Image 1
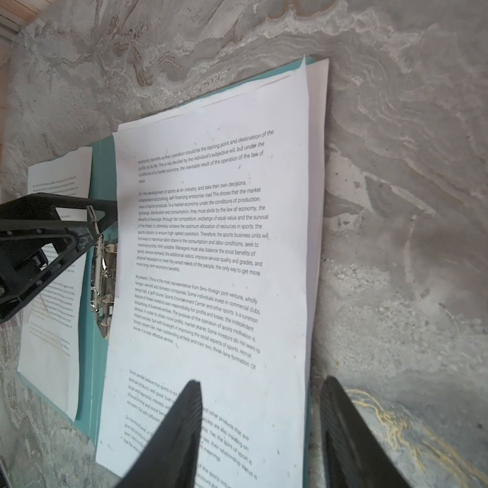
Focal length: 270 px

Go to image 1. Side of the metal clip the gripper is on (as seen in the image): right
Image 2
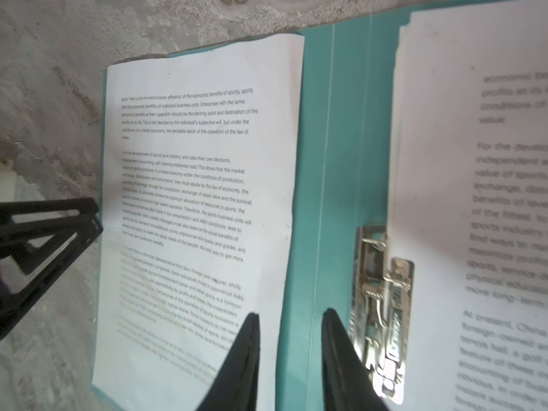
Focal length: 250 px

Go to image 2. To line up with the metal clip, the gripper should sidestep right.
